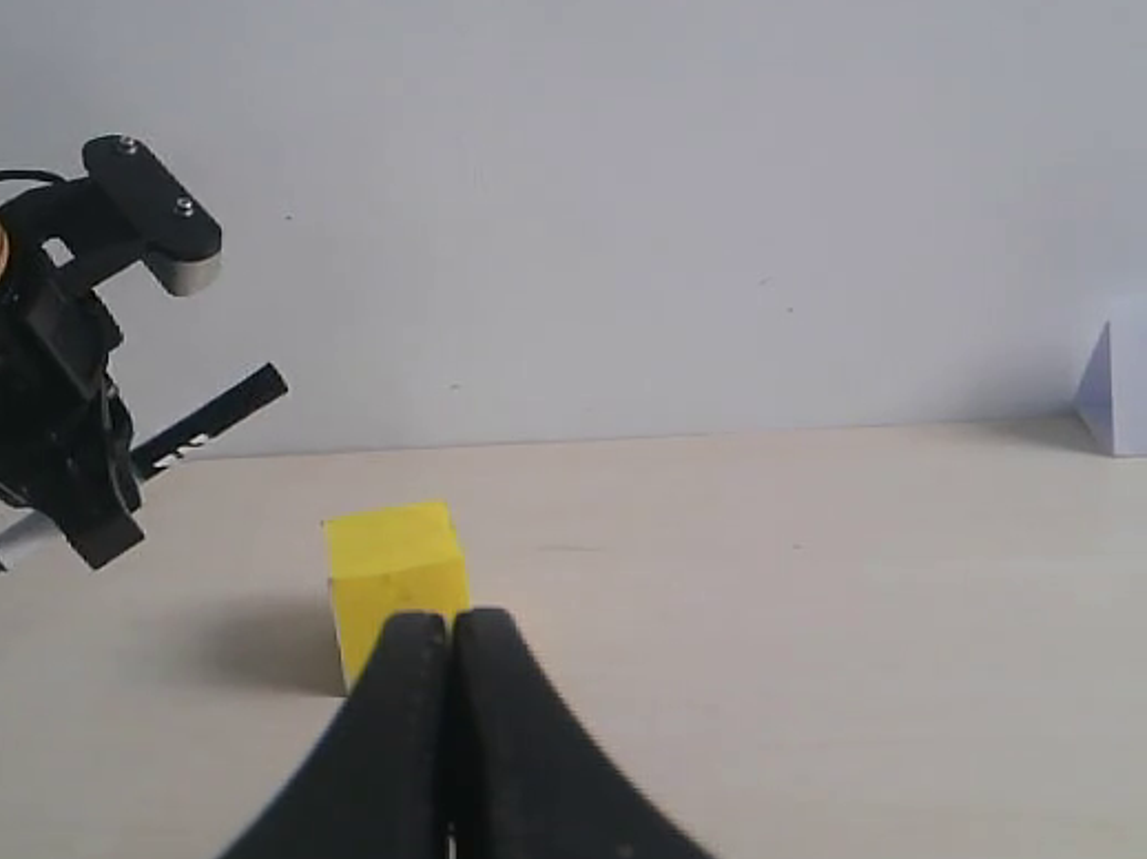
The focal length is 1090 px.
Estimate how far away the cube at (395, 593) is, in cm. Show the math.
True size: about 5.6 cm
Opposite edges: (332, 604), (468, 581)
Apparent size = sqrt((468 - 332)^2 + (604 - 581)^2) = 138 px
Distance = focal length * true size / apparent size = 1090 * 5.6 / 138 = 44.2 cm
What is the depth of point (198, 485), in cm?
69.7
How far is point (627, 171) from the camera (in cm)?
64.9
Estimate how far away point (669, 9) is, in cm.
61.8
